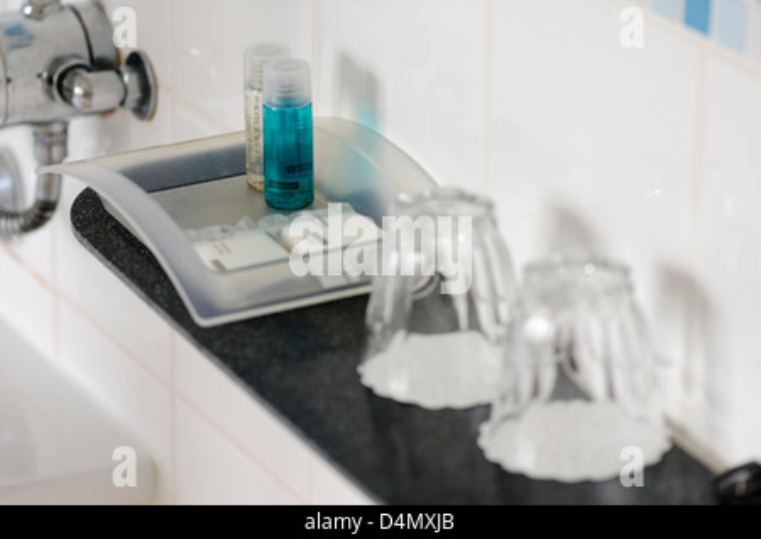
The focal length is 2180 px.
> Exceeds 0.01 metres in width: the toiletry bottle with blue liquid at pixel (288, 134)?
Yep
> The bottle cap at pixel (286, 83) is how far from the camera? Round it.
Roughly 1.2 metres
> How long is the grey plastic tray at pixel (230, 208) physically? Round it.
Roughly 0.2 metres
